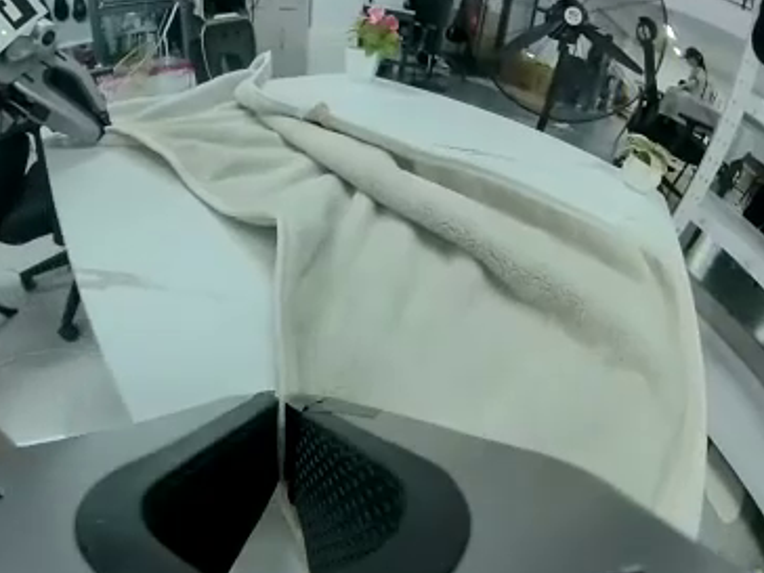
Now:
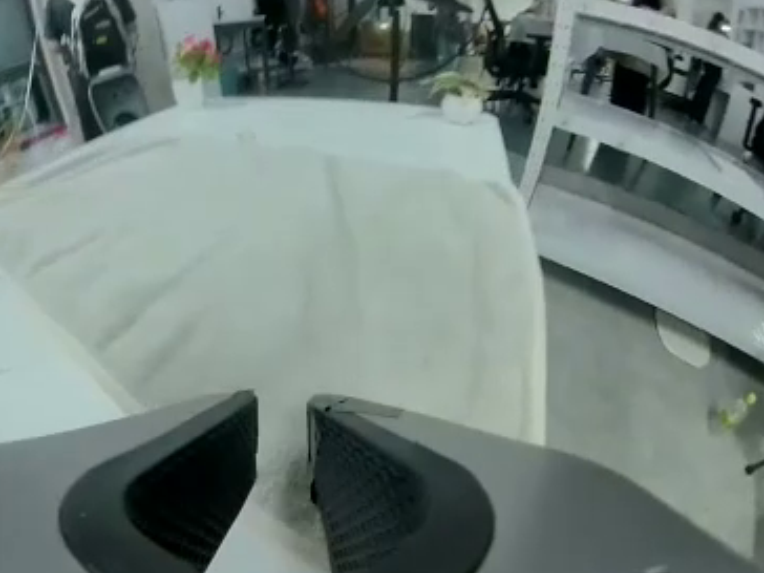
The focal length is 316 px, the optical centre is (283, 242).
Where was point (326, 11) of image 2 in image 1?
[476, 24]
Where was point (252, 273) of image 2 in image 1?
[485, 275]
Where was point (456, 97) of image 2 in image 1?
[642, 162]
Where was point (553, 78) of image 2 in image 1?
[705, 173]
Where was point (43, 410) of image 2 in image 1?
[255, 358]
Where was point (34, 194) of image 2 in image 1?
[200, 114]
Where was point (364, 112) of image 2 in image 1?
[534, 142]
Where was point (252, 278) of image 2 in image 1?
[486, 279]
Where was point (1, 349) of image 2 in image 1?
[183, 266]
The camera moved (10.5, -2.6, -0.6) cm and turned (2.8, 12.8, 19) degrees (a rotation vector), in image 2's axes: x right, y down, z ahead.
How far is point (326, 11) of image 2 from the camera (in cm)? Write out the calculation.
In image 1: (476, 24)
Lens distortion: too large to triangulate
Depth ≈ 416.1 cm
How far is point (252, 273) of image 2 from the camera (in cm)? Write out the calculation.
In image 1: (485, 275)
Lens distortion: too large to triangulate
Depth ≈ 20.7 cm
